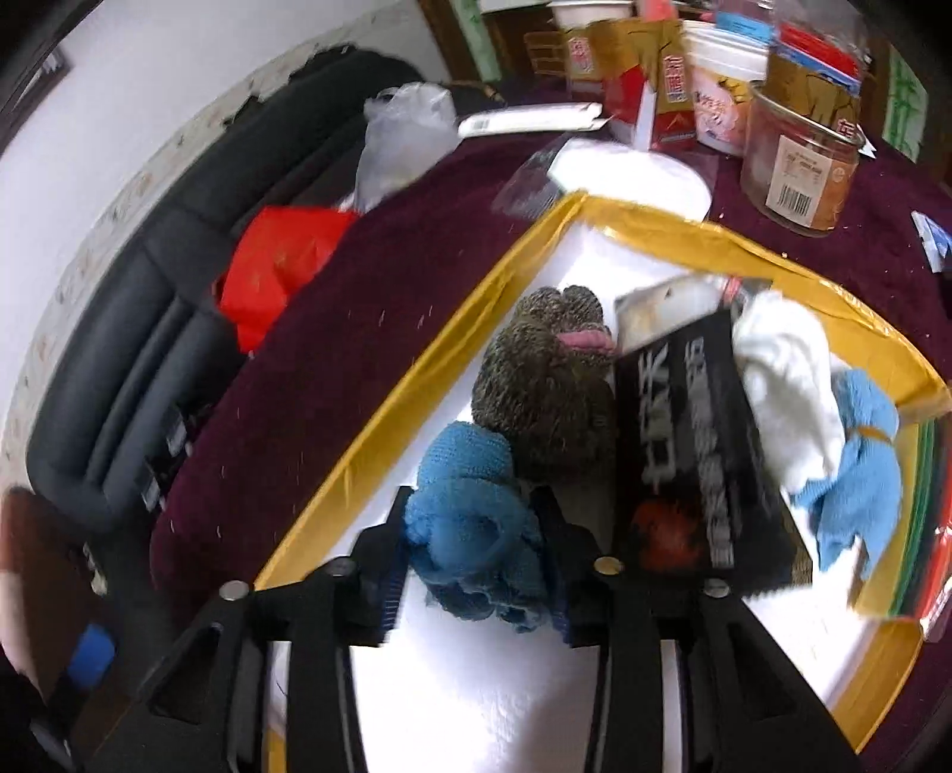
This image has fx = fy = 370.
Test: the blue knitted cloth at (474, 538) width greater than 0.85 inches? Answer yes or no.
Yes
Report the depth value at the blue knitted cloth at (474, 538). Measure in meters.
About 0.088 meters
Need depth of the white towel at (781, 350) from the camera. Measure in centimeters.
About 8.3 centimeters
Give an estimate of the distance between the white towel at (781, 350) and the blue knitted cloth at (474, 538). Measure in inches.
About 4.2 inches
